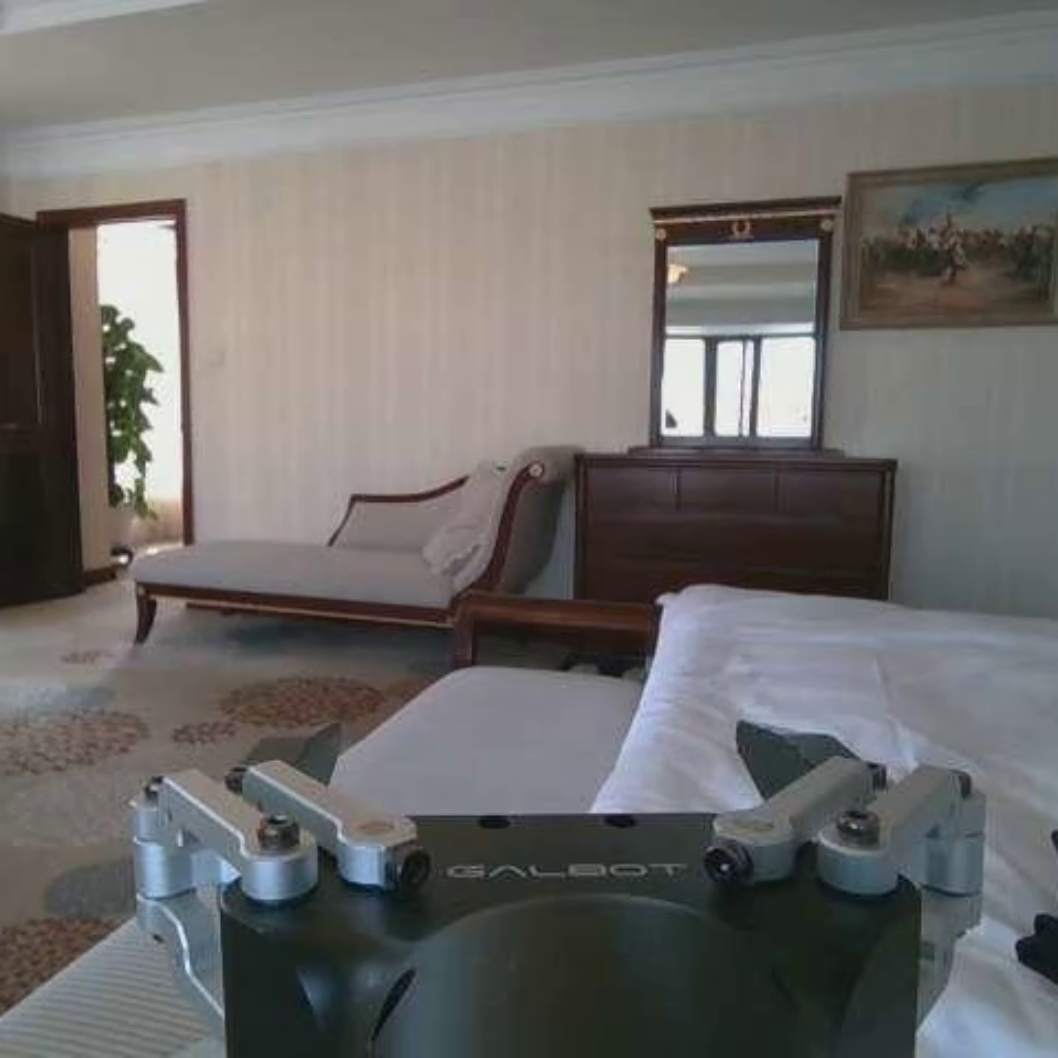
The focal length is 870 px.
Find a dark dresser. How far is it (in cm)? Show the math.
Location: (668, 519)
Edge pixels: (578, 525), (889, 525)
Size in the image = 889 - 578 = 311 px
True size ≈ 112.1 cm
Distance from the camera = focal length × true size / size in the image = 870 × 112.1 / 311 = 313.6 cm
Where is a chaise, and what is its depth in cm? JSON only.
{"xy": [404, 556], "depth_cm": 374.6}
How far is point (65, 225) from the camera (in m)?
4.565
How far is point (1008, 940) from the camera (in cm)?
57.6
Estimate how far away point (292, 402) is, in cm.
426.6
